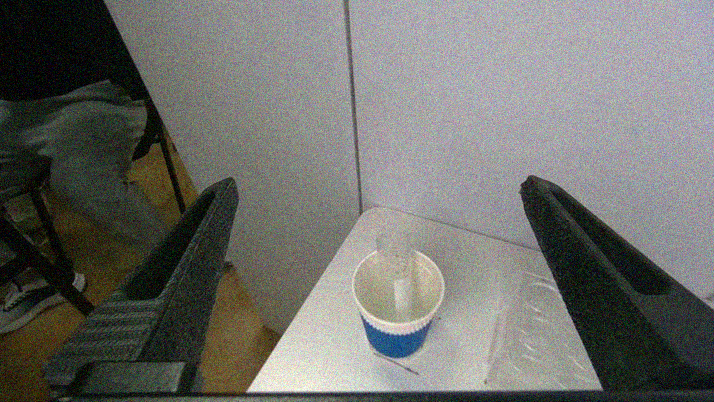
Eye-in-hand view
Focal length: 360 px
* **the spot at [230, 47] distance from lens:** 48.1 cm.
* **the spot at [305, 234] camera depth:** 71.1 cm.
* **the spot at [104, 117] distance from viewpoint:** 111.9 cm.
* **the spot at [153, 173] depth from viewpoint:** 208.8 cm.
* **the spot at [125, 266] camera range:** 155.1 cm.
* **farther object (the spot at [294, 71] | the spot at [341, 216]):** The spot at [341, 216].
